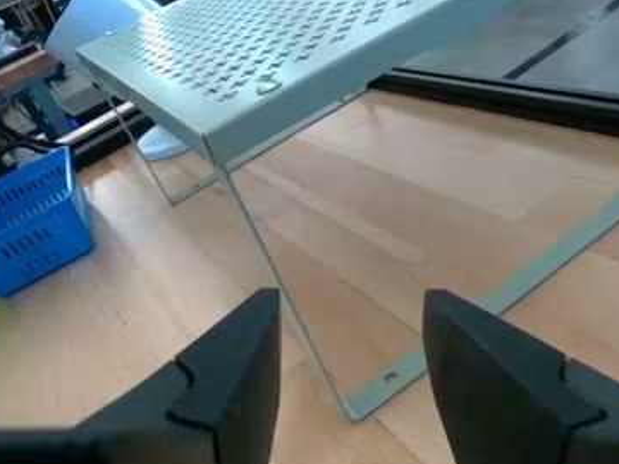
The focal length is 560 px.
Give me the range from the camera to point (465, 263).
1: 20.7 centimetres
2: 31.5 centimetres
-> 2: 31.5 centimetres
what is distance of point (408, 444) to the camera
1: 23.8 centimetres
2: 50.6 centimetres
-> 1: 23.8 centimetres
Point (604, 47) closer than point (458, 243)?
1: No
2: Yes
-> 1: No
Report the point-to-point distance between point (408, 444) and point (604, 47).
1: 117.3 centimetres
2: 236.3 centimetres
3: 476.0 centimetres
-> 2: 236.3 centimetres
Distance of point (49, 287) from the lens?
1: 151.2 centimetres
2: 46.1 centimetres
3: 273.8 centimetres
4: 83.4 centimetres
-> 2: 46.1 centimetres
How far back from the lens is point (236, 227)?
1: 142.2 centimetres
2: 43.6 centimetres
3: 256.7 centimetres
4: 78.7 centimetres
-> 2: 43.6 centimetres
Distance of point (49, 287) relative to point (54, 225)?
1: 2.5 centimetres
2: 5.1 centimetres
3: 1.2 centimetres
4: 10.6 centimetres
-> 2: 5.1 centimetres
